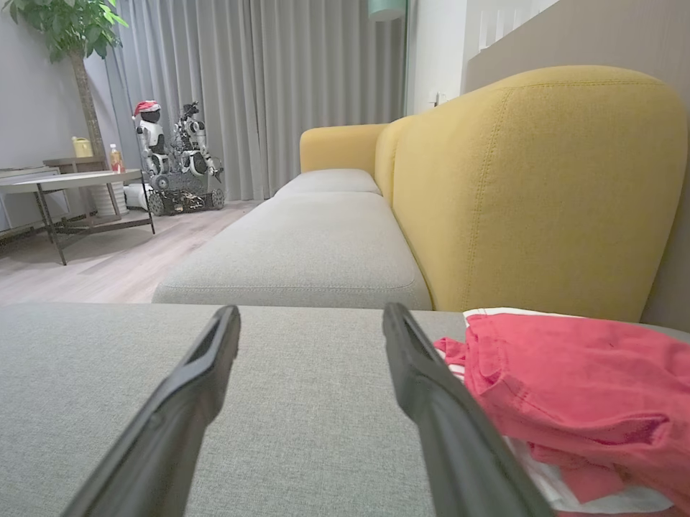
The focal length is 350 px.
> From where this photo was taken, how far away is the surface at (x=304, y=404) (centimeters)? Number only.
28.1
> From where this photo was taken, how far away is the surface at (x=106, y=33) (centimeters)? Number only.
278.6
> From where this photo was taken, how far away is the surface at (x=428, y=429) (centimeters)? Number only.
7.5
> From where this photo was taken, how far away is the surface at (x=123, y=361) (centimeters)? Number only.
33.6
